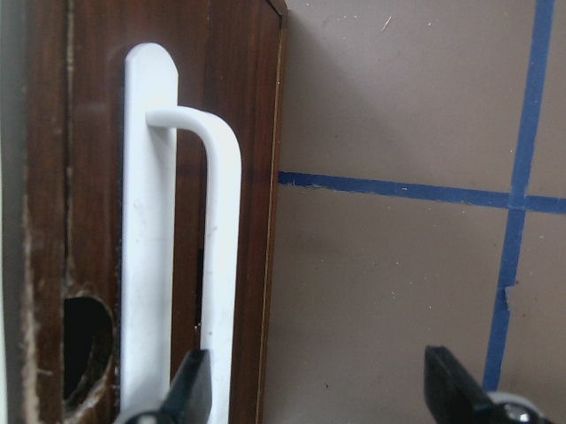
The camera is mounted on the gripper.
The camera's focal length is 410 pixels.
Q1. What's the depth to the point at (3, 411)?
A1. 0.109 metres

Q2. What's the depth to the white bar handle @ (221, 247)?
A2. 0.140 metres

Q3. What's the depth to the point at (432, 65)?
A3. 0.265 metres

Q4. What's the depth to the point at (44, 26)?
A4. 0.105 metres

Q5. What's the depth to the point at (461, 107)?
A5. 0.262 metres

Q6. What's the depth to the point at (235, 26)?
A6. 0.212 metres

